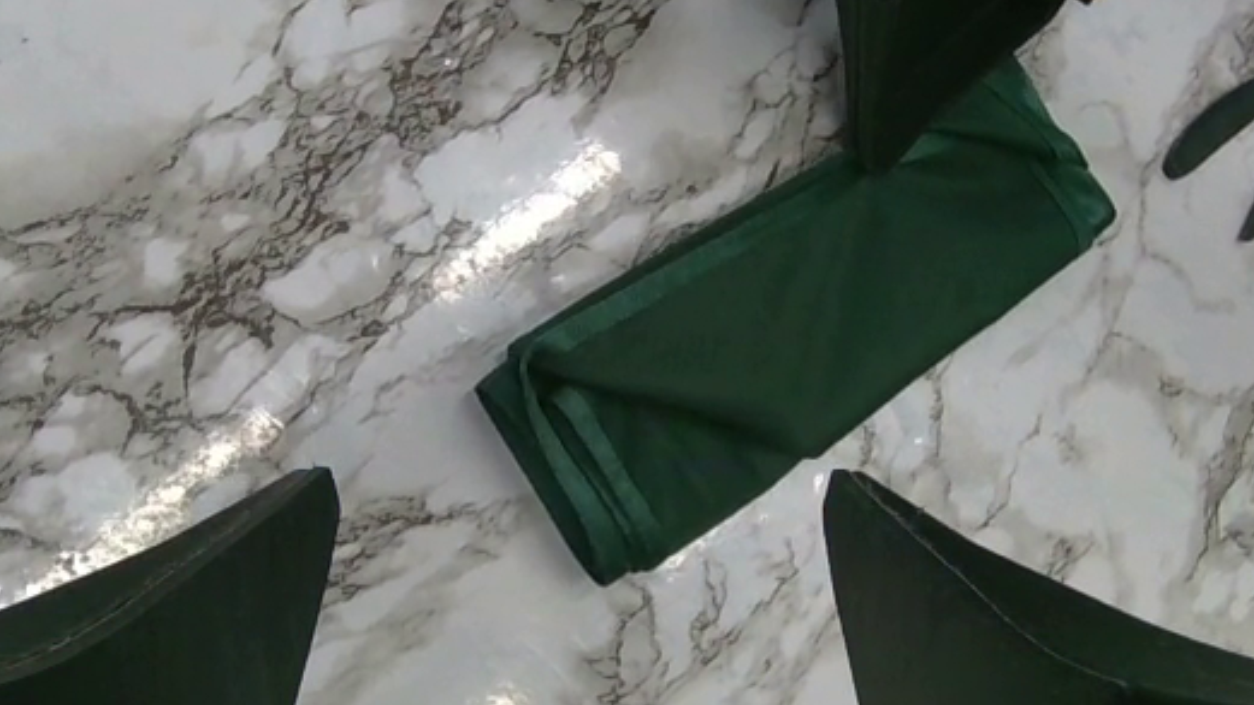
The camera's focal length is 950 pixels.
[request] If I push the marble from its left side, will it move toward the centre or away from the centre of the photo?
[reply] toward the centre
[request] With the camera turning leftward, would whatever is at the centre of the current view leave the shot later or earlier than the marble?
[reply] earlier
